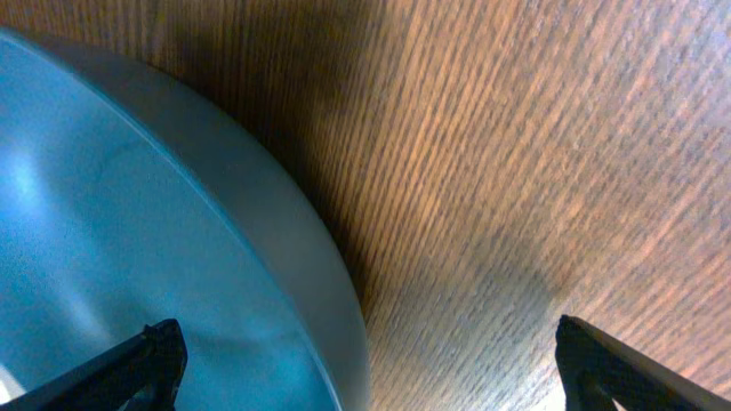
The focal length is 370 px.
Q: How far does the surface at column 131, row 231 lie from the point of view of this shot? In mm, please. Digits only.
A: 163
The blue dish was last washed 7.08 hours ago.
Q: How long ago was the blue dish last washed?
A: 7.08 hours ago
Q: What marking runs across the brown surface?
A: Streaky wood grain lines
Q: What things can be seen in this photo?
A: A blue dish, a wood-look surface and two black gripper fingertips are in view.
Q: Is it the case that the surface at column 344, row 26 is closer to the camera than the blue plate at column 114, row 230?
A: Yes.
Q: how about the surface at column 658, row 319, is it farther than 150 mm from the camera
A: No.
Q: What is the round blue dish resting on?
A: The blue dish is resting on a brown wooden surface.
